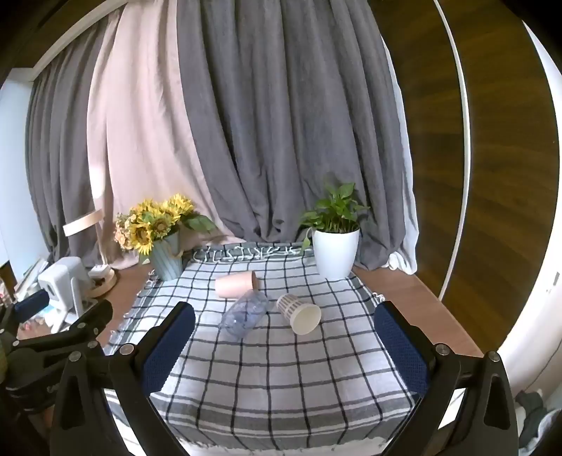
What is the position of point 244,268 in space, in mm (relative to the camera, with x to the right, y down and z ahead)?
(-132, 95, 715)

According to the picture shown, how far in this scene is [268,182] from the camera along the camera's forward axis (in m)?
0.701

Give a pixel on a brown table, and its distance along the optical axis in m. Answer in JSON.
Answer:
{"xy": [415, 298], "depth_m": 0.509}

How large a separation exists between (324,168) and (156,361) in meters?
0.667

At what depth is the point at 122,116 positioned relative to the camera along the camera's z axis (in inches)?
20.39

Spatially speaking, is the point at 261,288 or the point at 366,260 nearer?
the point at 261,288

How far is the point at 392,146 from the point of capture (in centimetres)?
51.8

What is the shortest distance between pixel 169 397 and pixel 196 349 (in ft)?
0.446

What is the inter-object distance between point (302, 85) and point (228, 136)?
0.297 meters

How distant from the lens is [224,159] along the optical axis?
24.66 inches

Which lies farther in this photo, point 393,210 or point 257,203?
point 257,203

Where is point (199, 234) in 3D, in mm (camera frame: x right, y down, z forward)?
(-313, -23, 760)

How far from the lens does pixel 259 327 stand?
465 millimetres

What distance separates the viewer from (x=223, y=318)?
470 millimetres

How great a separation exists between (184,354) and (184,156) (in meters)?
0.618

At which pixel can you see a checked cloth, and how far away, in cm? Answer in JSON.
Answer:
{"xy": [281, 378], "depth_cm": 33.6}

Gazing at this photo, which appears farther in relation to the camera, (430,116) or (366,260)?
(366,260)

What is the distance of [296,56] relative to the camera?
518 mm

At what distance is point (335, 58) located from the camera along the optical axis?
48.6cm
